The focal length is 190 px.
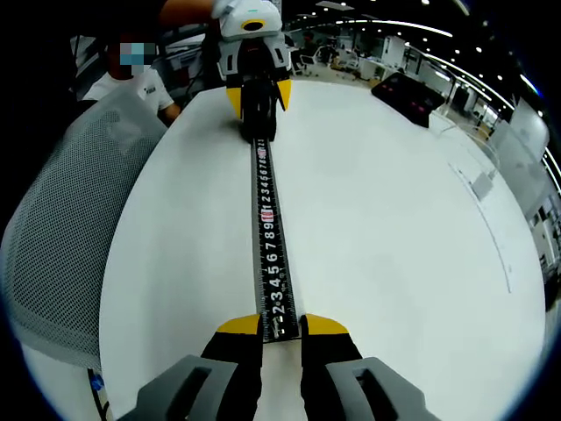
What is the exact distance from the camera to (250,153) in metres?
0.23

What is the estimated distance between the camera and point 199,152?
0.24m

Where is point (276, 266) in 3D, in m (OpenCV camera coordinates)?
(-0.004, 0.033, 0.141)

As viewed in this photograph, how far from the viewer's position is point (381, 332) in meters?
0.12

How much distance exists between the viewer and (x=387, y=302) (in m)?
0.13

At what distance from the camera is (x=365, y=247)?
15.6 cm

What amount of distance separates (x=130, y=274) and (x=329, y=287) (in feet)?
0.64

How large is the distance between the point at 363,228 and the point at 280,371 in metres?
0.14

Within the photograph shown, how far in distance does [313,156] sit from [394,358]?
0.24 metres

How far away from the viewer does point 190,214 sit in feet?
0.58

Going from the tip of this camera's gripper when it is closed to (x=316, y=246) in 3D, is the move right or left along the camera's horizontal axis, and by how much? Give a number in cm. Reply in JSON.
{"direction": "right", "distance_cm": 2.5}

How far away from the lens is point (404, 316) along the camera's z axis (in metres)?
0.12

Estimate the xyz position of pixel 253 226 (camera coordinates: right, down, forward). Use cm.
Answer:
(-2.6, 0.3, 16.6)

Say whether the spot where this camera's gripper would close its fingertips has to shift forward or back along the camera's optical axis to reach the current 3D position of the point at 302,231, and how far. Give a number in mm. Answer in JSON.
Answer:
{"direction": "forward", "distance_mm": 40}

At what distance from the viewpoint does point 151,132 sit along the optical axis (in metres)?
0.28

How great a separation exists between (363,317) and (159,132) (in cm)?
46.2

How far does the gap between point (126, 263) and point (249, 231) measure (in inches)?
5.66

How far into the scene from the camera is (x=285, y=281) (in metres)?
0.13

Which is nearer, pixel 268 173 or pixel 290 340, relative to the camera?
pixel 290 340

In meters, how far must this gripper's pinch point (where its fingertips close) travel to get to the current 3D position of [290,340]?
0.03

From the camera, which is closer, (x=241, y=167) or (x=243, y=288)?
(x=243, y=288)

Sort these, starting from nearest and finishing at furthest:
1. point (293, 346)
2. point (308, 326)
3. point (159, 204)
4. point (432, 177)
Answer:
point (308, 326) → point (293, 346) → point (159, 204) → point (432, 177)

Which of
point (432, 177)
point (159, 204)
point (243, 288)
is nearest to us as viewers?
point (243, 288)

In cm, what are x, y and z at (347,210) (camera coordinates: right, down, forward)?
(6.5, -1.2, 17.8)

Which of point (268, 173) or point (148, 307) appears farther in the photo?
point (268, 173)

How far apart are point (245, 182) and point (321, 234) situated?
0.327 feet

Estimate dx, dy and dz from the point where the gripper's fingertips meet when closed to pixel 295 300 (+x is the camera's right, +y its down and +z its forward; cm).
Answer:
(0.6, -0.3, 0.8)
